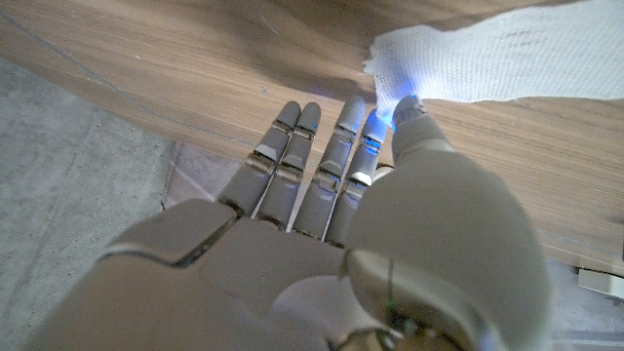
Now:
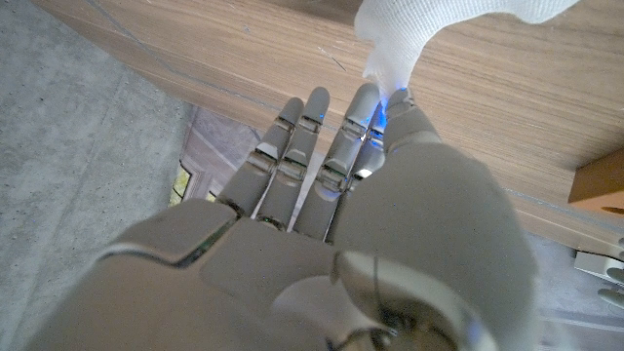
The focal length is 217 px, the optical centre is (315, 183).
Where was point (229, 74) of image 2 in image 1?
[228, 123]
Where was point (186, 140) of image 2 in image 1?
[169, 181]
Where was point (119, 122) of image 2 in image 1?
[89, 169]
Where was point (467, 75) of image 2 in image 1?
[540, 148]
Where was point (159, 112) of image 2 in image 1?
[136, 152]
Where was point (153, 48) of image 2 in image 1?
[135, 96]
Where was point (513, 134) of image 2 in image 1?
[566, 193]
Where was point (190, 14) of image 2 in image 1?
[191, 71]
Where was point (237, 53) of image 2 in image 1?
[244, 108]
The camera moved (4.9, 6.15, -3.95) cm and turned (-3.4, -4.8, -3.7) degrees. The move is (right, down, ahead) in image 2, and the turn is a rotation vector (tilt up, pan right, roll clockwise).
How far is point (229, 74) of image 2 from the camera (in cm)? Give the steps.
Match in image 1: (228, 123)
Lens distortion: small, but non-square pixels can throw off triangulation
Depth ~ 37.1 cm
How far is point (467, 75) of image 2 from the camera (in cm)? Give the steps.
Match in image 1: (540, 148)
Lens distortion: small, but non-square pixels can throw off triangulation
Depth ~ 17.9 cm
